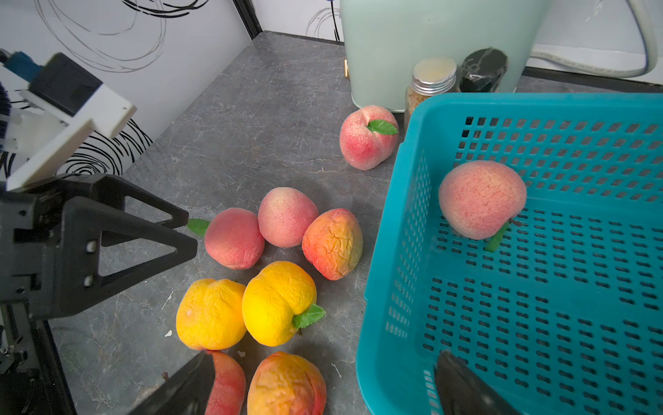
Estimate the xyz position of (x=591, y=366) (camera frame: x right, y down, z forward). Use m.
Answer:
(0.226, 0.126, 0.196)

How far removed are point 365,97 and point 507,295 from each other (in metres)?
0.29

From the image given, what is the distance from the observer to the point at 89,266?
0.472ft

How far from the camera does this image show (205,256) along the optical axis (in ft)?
1.16

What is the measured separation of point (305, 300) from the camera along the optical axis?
23.2 cm

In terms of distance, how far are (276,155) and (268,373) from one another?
30.0 centimetres

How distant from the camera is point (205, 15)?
1.872ft

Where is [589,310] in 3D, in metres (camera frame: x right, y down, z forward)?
(0.242, 0.088, 0.211)

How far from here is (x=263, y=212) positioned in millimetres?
277

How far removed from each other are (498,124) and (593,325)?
0.19 meters

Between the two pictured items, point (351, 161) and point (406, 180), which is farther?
point (351, 161)

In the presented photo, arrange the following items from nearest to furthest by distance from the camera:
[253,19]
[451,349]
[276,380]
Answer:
[276,380]
[451,349]
[253,19]

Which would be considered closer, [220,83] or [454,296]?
[454,296]

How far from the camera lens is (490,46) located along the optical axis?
9.90 inches

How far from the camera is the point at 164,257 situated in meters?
0.18

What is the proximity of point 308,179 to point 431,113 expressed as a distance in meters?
0.19

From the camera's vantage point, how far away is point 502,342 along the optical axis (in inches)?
8.60

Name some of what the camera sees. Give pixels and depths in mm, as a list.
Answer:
- half-hidden pink peach (226, 384): 220 mm
